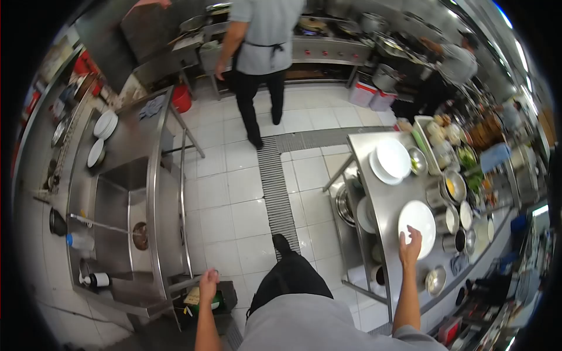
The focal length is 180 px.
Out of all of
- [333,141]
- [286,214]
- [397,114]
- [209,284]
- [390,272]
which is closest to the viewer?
[209,284]

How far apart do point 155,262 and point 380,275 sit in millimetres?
1069

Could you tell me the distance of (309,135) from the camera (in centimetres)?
167.1

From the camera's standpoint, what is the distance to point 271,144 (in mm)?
1629

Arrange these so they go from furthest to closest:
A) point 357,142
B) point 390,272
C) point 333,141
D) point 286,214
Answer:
1. point 333,141
2. point 286,214
3. point 357,142
4. point 390,272

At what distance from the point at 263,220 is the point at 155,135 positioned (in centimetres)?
100.8

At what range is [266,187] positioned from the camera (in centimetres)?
151.8

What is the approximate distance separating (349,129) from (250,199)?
122.7cm

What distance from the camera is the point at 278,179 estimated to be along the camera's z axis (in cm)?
155.0

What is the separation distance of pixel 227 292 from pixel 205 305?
2.546 feet

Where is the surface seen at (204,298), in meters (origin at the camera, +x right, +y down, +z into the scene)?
(-0.264, 0.355, 0.454)

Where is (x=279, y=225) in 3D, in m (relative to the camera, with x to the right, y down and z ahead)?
(-0.056, 0.309, 1.434)

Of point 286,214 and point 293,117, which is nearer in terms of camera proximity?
point 286,214

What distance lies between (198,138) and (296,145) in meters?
1.01

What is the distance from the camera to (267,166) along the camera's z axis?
61.67 inches

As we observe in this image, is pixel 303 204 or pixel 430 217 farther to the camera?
pixel 303 204

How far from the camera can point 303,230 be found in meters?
1.43

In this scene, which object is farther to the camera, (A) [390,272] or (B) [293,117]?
(B) [293,117]

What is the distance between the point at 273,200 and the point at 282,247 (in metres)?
0.39

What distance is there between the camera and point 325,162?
5.273ft

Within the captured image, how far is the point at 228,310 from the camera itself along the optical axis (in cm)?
98.9

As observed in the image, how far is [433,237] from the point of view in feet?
1.90

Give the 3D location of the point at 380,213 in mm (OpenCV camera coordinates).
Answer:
(389, 108, 672)
